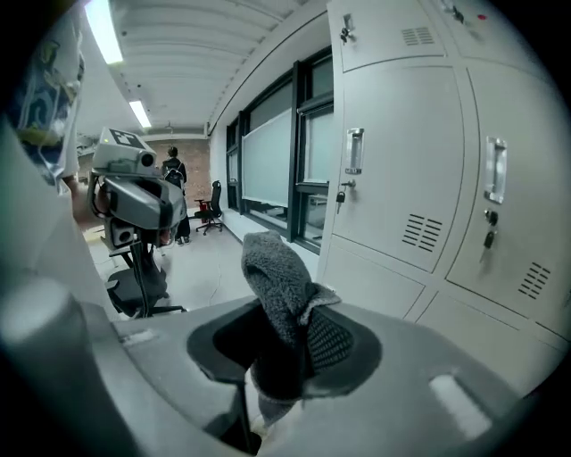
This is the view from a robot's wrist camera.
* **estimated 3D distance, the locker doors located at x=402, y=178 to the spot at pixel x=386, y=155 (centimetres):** 6
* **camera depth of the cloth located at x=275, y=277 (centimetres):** 8
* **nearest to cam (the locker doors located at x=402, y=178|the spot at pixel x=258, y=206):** locker doors located at x=402, y=178
